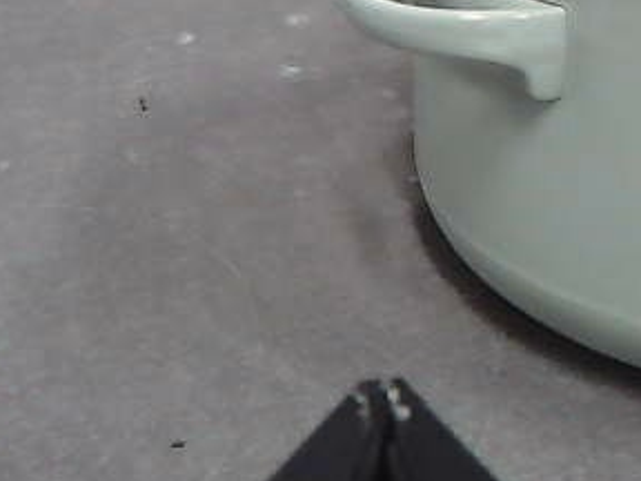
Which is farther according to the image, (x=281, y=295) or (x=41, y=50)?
(x=41, y=50)

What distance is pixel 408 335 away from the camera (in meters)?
0.334

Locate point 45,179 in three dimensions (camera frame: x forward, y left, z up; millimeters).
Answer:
(456, 121, 27)

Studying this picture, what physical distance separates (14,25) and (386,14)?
0.438 metres

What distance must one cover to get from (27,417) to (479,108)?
170 millimetres

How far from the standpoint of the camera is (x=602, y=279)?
0.892ft

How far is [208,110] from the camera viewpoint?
1.629 ft

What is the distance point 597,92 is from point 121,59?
1.224ft

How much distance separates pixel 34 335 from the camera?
36.0 centimetres

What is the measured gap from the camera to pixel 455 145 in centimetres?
30.3

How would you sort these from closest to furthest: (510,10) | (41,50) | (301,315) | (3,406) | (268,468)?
(510,10) < (268,468) < (3,406) < (301,315) < (41,50)

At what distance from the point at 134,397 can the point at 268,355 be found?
44mm

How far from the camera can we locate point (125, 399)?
32.6 centimetres

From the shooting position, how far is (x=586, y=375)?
308 millimetres

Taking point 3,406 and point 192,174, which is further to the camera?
point 192,174

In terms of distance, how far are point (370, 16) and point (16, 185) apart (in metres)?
0.248

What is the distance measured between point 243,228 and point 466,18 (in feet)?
0.591

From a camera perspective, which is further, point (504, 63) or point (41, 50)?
point (41, 50)

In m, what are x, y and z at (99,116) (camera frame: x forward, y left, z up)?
(0.505, 0.109, 0.061)

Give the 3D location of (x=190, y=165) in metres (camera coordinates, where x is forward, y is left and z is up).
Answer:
(0.451, 0.058, 0.033)

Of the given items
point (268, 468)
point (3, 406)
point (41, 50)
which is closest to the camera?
point (268, 468)

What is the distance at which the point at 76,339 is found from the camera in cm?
35.4

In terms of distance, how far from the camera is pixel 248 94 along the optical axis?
0.509 metres
